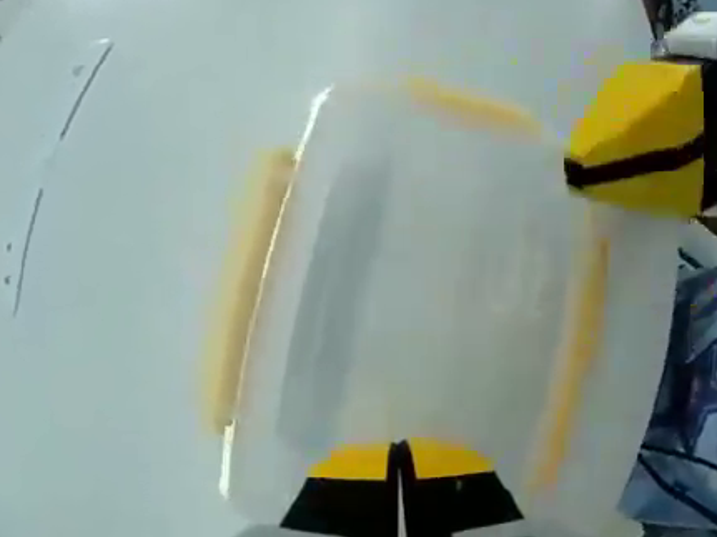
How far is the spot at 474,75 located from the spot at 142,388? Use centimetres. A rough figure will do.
Just about 33 cm.
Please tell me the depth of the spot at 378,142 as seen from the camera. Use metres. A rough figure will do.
That's 0.22 m.
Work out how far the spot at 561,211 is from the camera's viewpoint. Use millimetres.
Roughly 205 mm from the viewpoint.
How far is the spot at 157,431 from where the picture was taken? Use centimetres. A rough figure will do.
I'd say 20 cm.
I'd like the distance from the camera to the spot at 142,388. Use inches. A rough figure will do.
Somewhere near 8 in.
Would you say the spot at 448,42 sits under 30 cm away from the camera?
Yes
